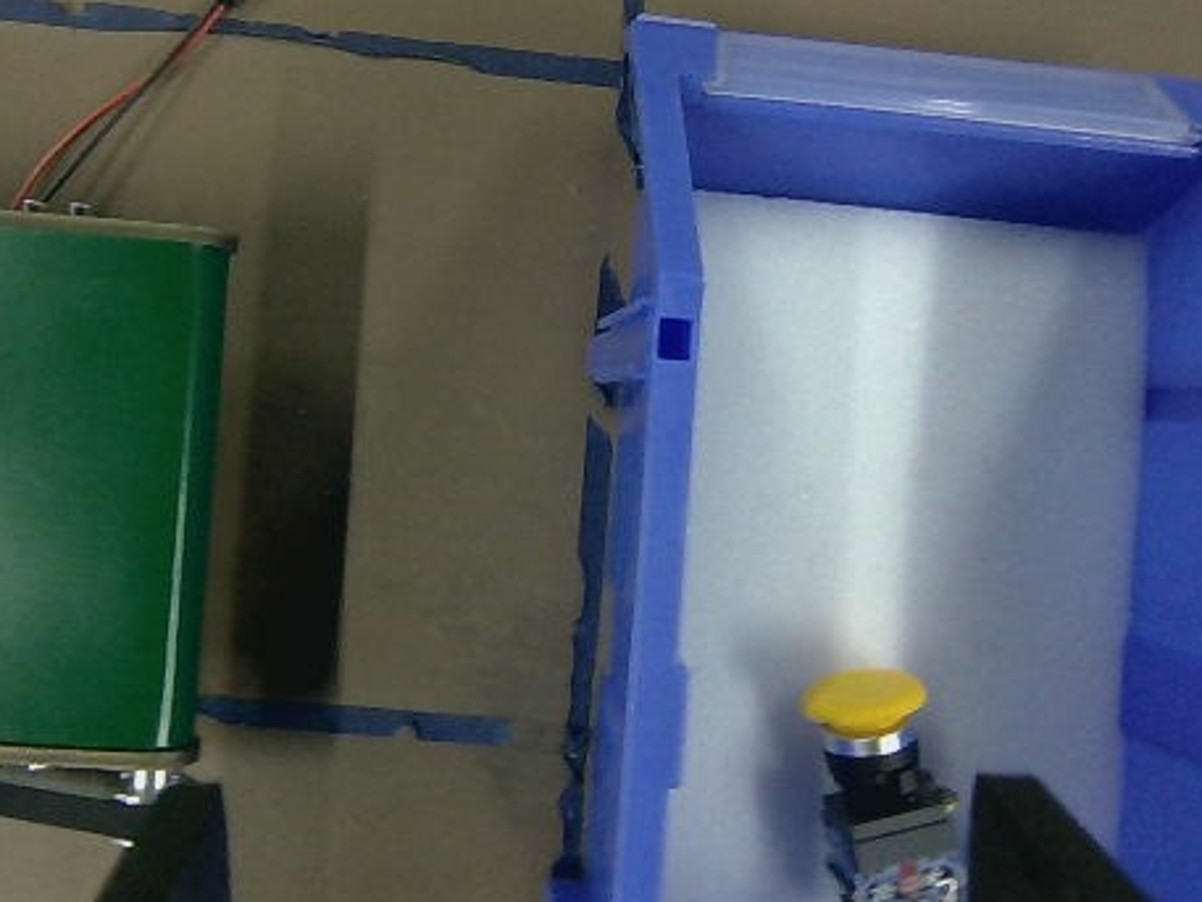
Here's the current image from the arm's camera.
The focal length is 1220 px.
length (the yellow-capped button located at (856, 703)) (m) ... 0.04
